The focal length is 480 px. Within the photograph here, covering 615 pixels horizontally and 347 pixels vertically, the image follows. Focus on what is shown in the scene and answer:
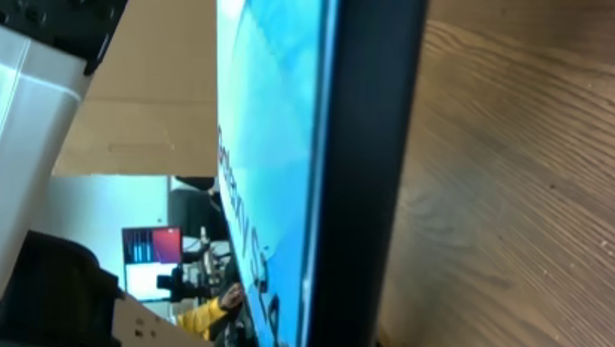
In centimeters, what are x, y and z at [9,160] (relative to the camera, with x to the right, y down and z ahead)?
(-13.7, -0.6, 21.2)

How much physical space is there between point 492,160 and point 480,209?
4.1cm

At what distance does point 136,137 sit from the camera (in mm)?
959

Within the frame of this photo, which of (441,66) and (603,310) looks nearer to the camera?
(603,310)

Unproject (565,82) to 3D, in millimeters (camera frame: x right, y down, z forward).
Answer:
(161, -57, 313)

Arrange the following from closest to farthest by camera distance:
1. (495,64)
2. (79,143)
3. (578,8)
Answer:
(578,8) → (495,64) → (79,143)

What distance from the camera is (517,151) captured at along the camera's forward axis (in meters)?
0.353

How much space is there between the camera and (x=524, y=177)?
345 millimetres

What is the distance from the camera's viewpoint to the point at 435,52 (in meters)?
0.458

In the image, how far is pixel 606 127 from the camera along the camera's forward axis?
284 millimetres

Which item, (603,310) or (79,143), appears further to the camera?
(79,143)

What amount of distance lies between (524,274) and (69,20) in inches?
12.62

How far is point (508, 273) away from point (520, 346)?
0.167 feet

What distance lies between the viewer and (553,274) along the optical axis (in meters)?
0.321

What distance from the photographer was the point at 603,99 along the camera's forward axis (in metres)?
0.286

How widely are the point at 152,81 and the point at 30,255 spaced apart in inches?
26.34

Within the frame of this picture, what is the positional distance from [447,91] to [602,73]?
159 millimetres

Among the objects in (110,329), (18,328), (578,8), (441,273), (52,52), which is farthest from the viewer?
(441,273)

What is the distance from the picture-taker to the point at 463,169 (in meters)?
0.414

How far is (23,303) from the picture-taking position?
28.5cm

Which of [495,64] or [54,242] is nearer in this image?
[54,242]

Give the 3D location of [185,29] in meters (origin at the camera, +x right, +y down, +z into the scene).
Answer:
(-0.229, -0.270, 0.890)

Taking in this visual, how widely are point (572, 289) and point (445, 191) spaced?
5.96 inches
